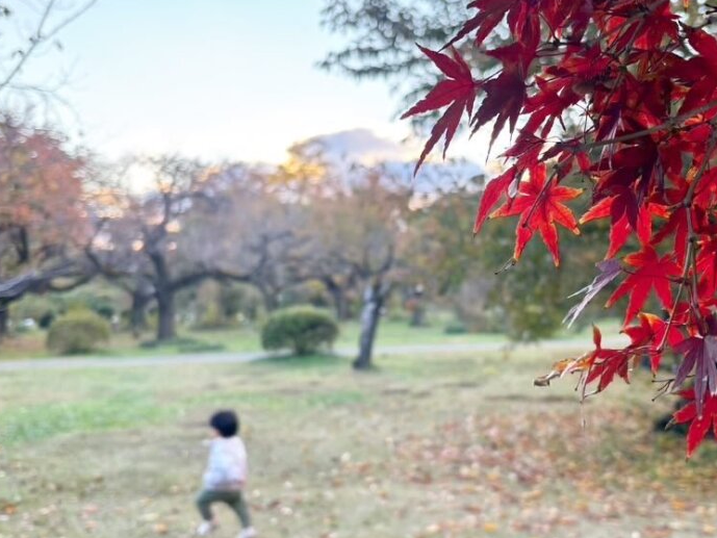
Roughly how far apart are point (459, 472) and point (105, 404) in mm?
5564

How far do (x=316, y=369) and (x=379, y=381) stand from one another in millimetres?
1992

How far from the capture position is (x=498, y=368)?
1493 centimetres

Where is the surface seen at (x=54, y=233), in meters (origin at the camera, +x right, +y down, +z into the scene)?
(-5.01, -0.59, 13.39)

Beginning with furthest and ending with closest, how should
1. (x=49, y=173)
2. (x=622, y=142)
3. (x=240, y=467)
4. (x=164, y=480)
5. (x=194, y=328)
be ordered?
(x=194, y=328), (x=49, y=173), (x=164, y=480), (x=240, y=467), (x=622, y=142)

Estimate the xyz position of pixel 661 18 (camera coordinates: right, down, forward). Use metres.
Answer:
(0.45, -0.37, 1.15)

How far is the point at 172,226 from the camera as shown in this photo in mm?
22556

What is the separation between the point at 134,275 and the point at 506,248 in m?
16.9

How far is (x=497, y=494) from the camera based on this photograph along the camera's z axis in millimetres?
5998

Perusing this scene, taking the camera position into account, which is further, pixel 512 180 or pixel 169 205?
pixel 169 205

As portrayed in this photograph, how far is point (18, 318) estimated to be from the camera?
22.4m

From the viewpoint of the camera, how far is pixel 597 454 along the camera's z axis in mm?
7357

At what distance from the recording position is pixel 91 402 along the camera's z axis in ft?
34.8

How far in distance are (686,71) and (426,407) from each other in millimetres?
9568

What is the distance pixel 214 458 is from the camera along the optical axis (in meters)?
5.02

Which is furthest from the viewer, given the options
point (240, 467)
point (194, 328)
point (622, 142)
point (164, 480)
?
point (194, 328)

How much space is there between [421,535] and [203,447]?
329cm

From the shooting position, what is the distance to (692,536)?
486 centimetres

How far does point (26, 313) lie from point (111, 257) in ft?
13.8

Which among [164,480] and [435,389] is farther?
[435,389]

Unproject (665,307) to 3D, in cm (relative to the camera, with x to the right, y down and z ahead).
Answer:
(54, 7, 136)

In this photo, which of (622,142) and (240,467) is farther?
(240,467)

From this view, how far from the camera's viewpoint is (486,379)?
13.5 metres
